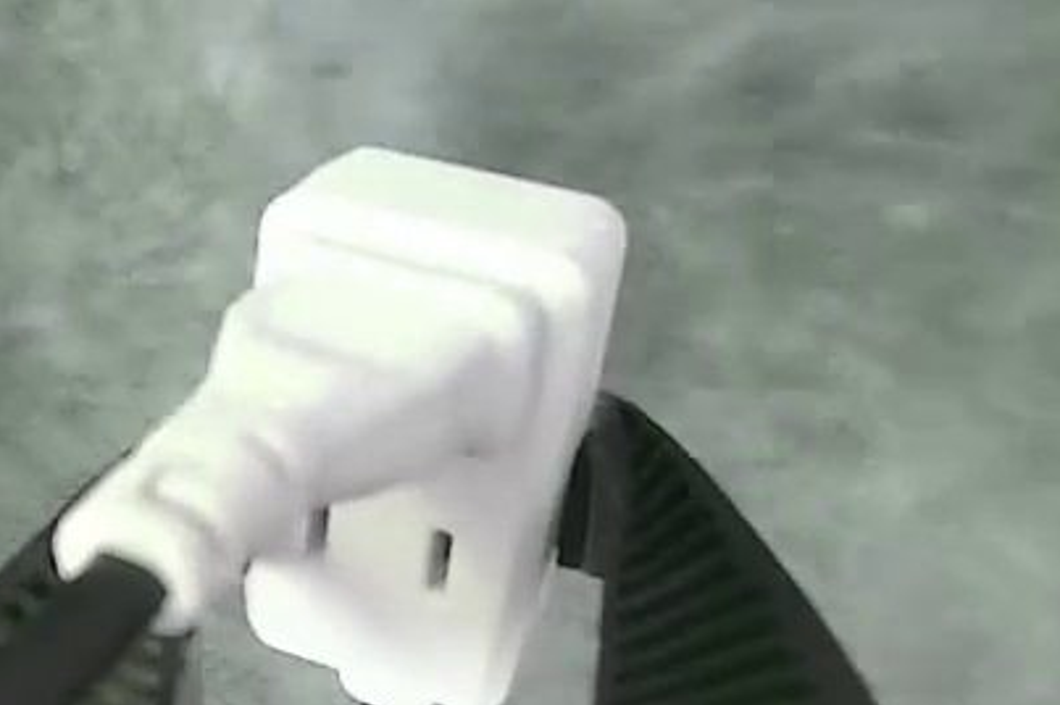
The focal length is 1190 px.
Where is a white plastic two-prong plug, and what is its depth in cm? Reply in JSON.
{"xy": [374, 437], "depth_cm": 9.5}
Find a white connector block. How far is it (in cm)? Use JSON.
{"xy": [411, 590], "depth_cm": 11.6}
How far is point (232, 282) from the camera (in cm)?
15.0
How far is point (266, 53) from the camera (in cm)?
14.3
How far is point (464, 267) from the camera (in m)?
0.109
